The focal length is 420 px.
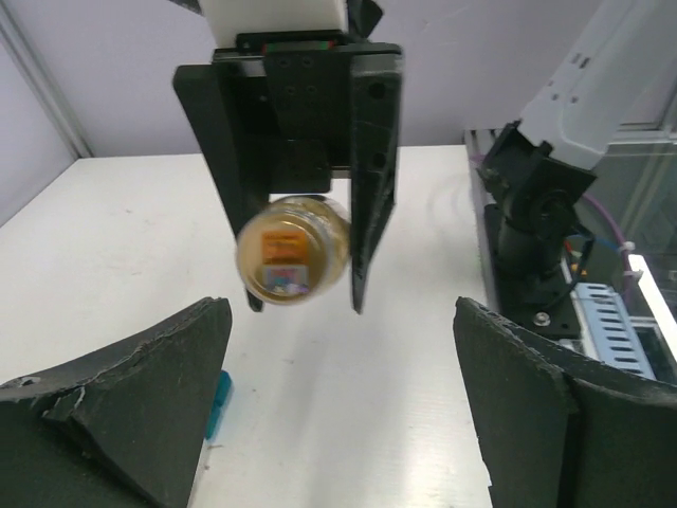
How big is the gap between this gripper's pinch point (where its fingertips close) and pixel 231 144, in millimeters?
98

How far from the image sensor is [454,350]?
38.3cm

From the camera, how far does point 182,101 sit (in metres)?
0.18

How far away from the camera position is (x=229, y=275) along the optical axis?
0.49 meters

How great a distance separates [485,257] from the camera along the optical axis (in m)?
0.46

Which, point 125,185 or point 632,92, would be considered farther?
point 125,185

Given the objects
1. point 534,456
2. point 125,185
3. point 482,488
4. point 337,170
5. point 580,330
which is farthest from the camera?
point 125,185

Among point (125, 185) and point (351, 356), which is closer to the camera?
point (351, 356)

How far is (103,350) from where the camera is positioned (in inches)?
3.74

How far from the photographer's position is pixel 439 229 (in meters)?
0.51

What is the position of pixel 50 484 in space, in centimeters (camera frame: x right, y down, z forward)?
(-4.6, 3.6, 6.5)

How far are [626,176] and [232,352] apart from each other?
61.2 cm

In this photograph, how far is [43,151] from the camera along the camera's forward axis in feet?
2.39

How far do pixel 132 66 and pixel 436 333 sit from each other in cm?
64.3

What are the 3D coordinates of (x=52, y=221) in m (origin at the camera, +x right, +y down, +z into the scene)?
(-0.436, -0.055, 0.624)

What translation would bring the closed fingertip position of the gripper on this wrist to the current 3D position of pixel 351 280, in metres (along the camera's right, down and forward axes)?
(0.006, -0.006, 0.064)

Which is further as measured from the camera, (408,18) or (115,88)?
(115,88)

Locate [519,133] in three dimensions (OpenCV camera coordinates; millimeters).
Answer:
(157, -108, 358)

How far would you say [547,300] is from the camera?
1.313 ft

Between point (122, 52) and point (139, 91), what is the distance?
63mm

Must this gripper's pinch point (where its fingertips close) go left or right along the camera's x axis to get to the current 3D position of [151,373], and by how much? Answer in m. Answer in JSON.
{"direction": "left", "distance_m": 0.042}

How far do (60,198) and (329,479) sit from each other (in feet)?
2.07

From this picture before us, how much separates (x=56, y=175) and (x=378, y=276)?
0.65 meters

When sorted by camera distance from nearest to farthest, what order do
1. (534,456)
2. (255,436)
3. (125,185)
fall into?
(534,456), (255,436), (125,185)

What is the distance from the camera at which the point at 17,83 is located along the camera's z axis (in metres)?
0.68

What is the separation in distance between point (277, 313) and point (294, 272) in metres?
0.28

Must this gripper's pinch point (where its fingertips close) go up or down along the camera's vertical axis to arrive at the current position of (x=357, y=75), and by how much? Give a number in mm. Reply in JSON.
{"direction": "up", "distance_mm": 92}
